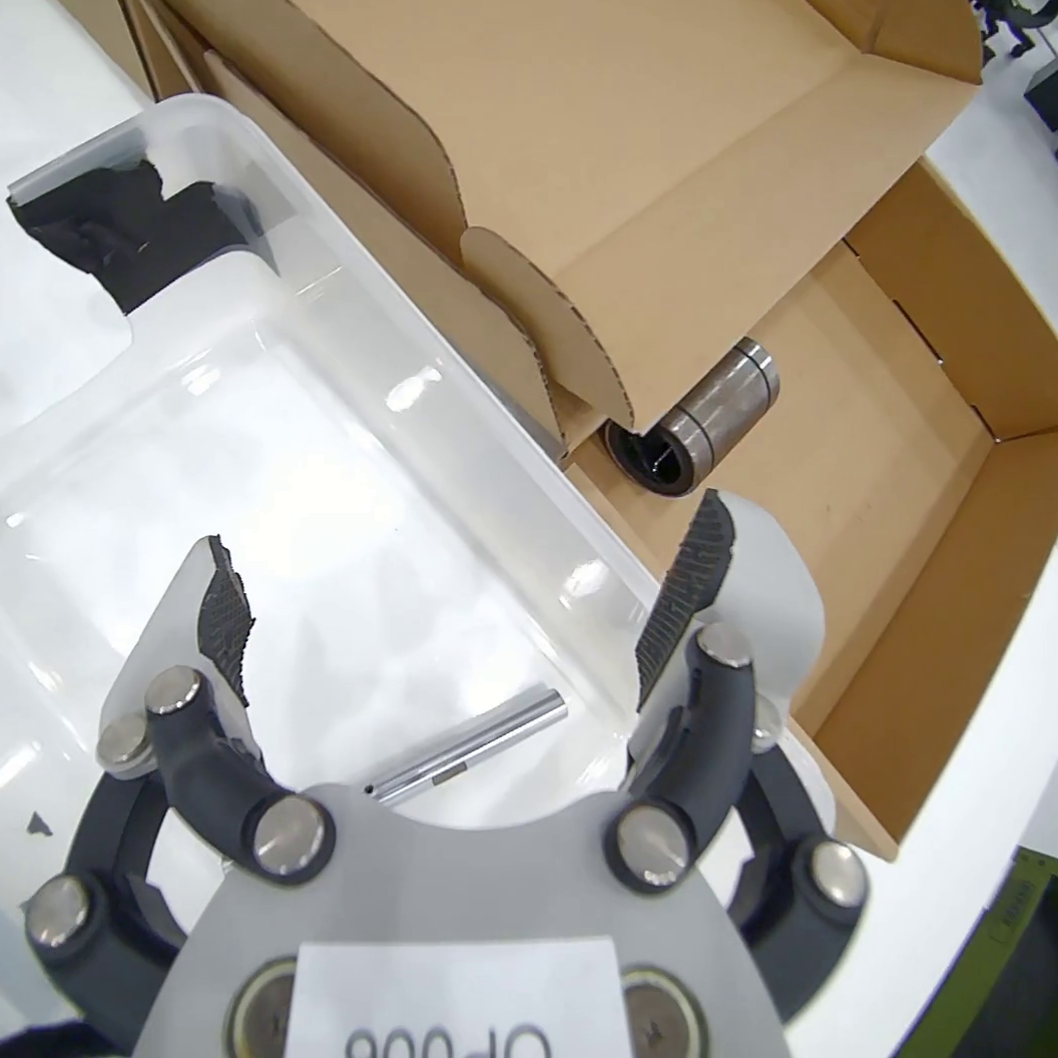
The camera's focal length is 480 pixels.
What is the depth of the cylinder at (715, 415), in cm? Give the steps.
Actual span ~ 8.8 cm
Endpoints: (625, 472), (778, 377)
Span in the image = sqrt((778 - 625)**2 + (472 - 377)**2) = 180 px
Depth = focal length * actual span / span in the image = 480 * 8.8 / 180 = 23.5 cm
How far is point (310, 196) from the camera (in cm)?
13.8
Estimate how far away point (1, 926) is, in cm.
16.3
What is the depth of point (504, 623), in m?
0.224
